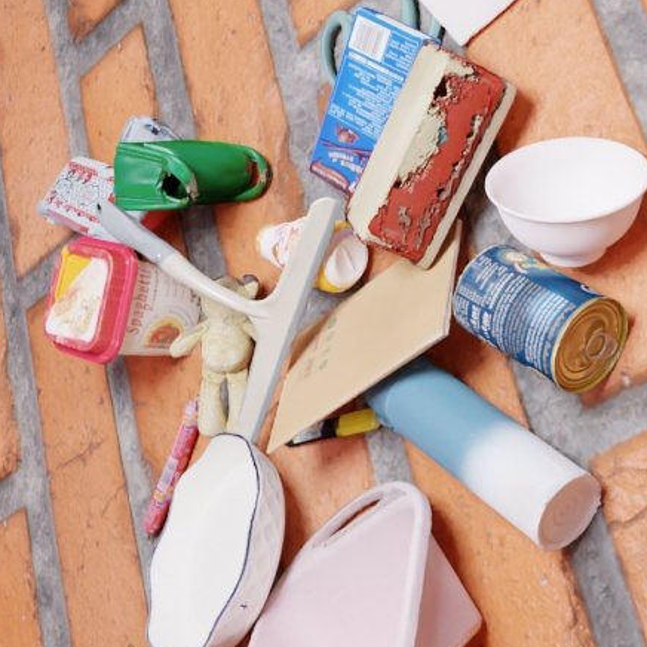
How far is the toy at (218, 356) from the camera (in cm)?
127.2
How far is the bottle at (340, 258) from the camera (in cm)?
120.9
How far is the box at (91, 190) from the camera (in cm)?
143.5
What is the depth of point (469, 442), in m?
1.010
